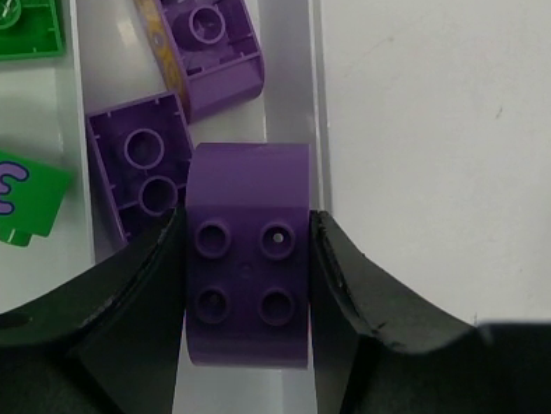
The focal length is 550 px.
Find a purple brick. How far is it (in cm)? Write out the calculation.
Position in the image: (249, 190)
Edges: (248, 144), (248, 364)
Apparent span = 364 - 144 = 220 px
Real span ≈ 5.6 cm
Distance from the camera = focal length × real span / apparent span = 550 × 5.6 / 220 = 14.0 cm
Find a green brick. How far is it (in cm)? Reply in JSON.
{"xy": [13, 192], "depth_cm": 14.8}
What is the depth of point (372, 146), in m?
0.26
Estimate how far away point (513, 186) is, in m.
0.31
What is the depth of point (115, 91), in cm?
19.3
